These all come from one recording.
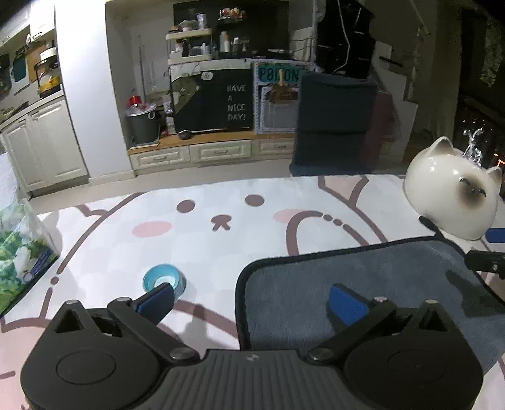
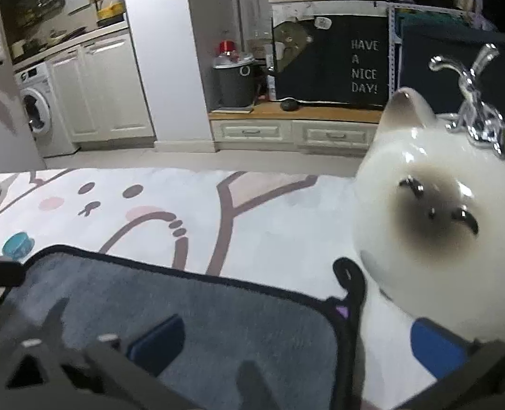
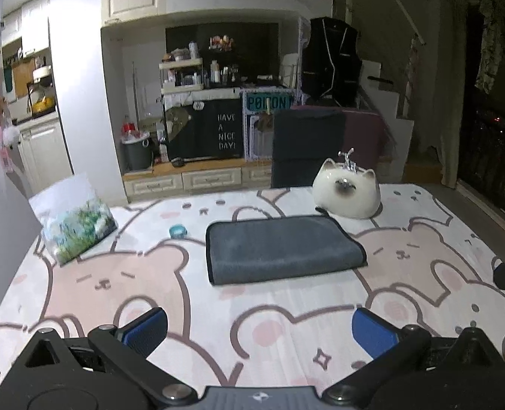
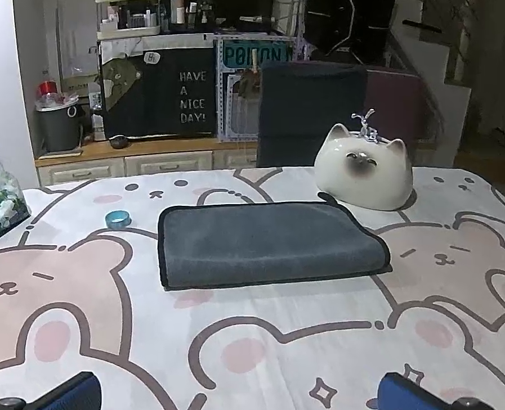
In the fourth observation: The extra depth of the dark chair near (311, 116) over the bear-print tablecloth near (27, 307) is 3.2 feet.
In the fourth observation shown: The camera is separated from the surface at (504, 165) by 9.0 feet.
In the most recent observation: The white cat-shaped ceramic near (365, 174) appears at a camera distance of 2.2 feet.
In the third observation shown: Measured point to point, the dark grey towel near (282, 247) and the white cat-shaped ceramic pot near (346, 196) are 0.7 feet apart.
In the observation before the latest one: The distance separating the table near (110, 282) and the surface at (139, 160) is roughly 6.3 feet.
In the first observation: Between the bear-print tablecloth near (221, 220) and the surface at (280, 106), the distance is 5.4 feet.
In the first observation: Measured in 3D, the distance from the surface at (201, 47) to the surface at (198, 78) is 0.8 feet.
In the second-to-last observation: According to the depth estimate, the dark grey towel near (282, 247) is 1.8 feet from the camera.
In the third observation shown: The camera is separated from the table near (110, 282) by 1.6 feet.
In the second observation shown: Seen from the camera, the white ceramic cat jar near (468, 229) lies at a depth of 0.5 feet.
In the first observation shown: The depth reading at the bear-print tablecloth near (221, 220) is 0.9 feet.
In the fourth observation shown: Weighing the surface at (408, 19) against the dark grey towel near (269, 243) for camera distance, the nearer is the dark grey towel near (269, 243).
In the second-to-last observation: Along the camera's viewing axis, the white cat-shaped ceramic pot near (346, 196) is 2.1 feet out.
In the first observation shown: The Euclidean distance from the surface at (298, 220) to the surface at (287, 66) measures 5.4 feet.
